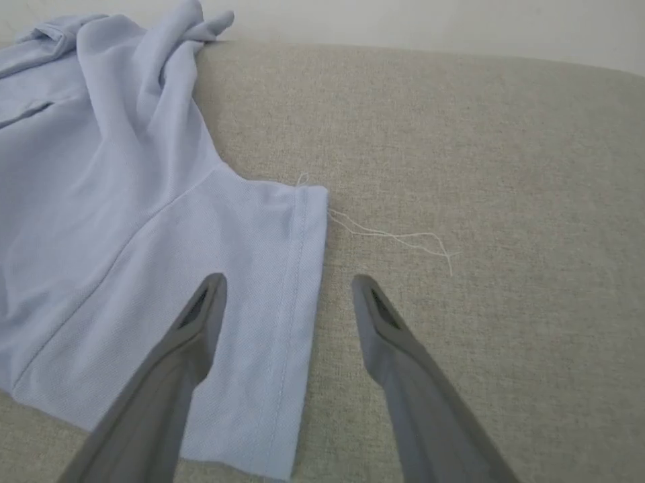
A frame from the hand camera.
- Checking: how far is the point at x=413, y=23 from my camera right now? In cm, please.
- 43 cm
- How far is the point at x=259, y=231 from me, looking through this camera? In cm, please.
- 18 cm
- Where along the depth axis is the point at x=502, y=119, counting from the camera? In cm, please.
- 26 cm
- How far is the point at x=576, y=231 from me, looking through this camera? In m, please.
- 0.21 m
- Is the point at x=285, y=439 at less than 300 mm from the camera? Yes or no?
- Yes
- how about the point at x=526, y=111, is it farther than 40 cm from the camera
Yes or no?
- No
